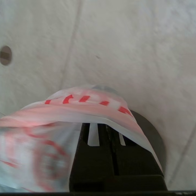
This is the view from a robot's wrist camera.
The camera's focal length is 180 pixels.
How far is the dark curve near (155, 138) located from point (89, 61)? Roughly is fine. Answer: 22 cm
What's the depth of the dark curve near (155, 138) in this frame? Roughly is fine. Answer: 36 cm
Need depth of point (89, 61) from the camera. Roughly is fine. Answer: 40 cm
